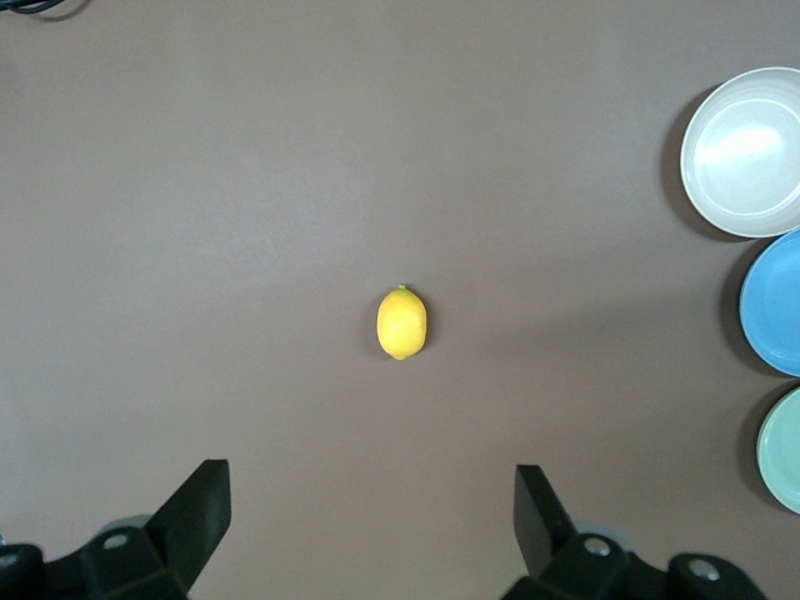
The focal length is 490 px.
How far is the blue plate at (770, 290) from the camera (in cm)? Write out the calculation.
Physical span ≈ 15.1 cm
Edge pixels: (770, 245), (770, 364)
Span in the image = 364 - 245 = 119 px
Depth = focal length × physical span / span in the image = 490 × 15.1 / 119 = 62.2 cm
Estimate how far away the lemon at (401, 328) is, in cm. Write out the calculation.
Physical span ≈ 9.1 cm
Edge pixels: (401, 285), (401, 359)
Span in the image = 359 - 285 = 74 px
Depth = focal length × physical span / span in the image = 490 × 9.1 / 74 = 60.3 cm
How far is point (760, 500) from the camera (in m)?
0.657
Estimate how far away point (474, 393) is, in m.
0.652
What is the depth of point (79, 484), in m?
0.691
